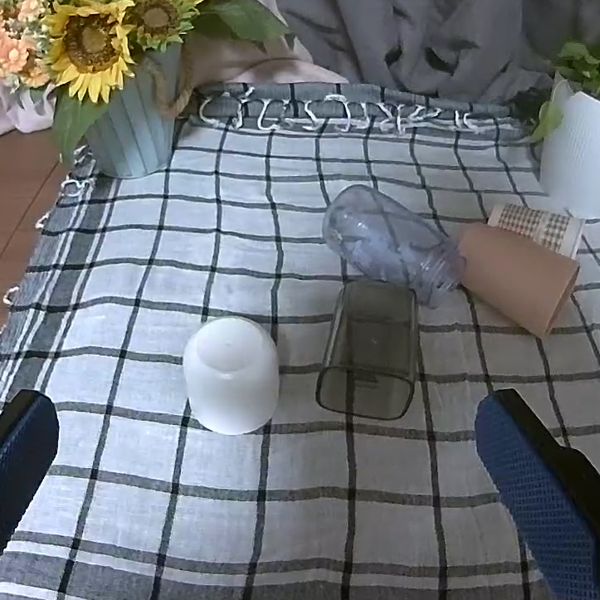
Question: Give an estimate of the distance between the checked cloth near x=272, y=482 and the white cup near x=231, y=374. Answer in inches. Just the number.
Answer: 3.3

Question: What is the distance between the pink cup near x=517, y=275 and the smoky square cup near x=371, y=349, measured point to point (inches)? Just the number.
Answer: 5.5

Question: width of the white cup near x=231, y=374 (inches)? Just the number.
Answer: 2.5

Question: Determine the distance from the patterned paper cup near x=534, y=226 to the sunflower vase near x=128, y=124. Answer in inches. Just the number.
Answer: 17.1

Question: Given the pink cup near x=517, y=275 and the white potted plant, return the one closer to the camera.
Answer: pink cup

